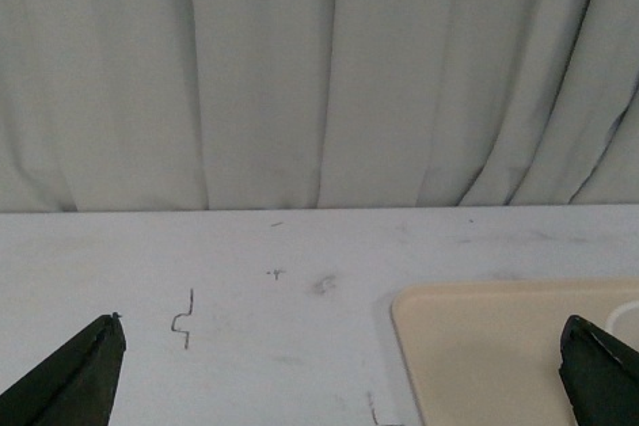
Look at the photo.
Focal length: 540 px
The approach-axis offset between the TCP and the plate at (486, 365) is two hundred twelve millimetres.
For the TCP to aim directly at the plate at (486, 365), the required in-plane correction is one hundred forty-seven millimetres to the right and two hundred forty-six millimetres down.
